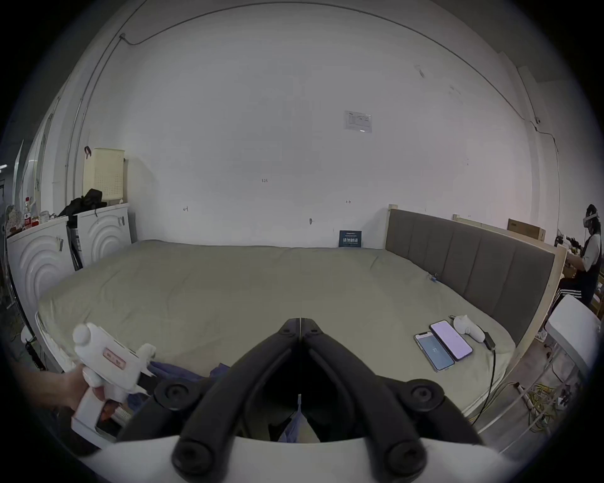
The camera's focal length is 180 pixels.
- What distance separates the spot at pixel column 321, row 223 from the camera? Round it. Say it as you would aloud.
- one hundred twenty-nine centimetres
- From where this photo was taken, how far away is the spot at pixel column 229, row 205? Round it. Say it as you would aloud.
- one hundred twenty-one centimetres
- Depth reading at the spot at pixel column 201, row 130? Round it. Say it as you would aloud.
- one hundred four centimetres
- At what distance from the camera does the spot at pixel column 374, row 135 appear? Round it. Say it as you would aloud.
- one hundred fifteen centimetres
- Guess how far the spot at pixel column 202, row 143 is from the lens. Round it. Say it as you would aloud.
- one hundred seven centimetres
